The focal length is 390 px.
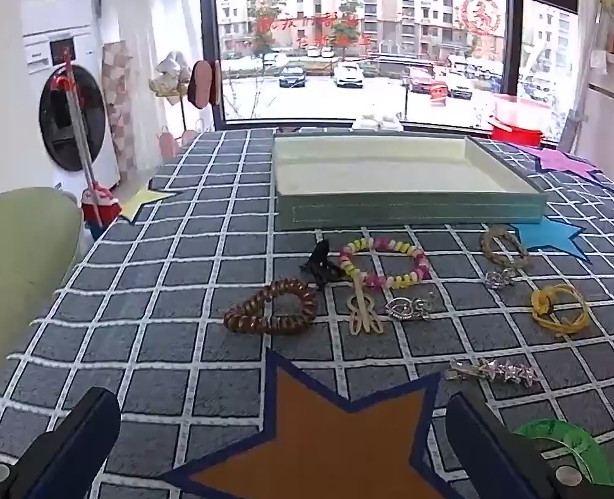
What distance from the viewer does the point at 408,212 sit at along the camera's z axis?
36.1cm

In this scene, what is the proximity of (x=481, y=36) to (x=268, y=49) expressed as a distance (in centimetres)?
124.8

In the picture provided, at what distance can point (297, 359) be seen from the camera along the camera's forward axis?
225 millimetres

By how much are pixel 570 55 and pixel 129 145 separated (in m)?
2.677

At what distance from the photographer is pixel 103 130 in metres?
1.703

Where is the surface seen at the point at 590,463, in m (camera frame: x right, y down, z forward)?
(0.156, 0.109, 0.144)

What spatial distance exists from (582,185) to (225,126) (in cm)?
205.5

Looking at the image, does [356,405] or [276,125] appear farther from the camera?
[276,125]

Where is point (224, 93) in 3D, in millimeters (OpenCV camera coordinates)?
(-477, -939, 2173)

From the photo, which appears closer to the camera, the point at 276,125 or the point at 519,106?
the point at 519,106

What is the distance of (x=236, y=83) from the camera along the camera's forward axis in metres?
2.138

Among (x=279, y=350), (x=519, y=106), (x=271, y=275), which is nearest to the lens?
(x=279, y=350)

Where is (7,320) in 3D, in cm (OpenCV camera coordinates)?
(-39.0, 8.7, 39.4)

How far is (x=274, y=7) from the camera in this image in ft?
6.192

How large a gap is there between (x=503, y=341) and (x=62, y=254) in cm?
61.1

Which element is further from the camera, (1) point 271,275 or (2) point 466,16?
(2) point 466,16

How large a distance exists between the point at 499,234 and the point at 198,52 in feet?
6.797

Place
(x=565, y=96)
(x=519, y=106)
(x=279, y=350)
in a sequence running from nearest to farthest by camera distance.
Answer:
(x=279, y=350), (x=519, y=106), (x=565, y=96)

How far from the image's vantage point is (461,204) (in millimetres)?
360

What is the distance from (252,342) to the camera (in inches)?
9.33

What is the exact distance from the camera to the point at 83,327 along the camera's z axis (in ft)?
0.799

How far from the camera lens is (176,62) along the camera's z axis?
1.732 metres

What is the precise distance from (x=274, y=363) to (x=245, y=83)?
2.210 meters
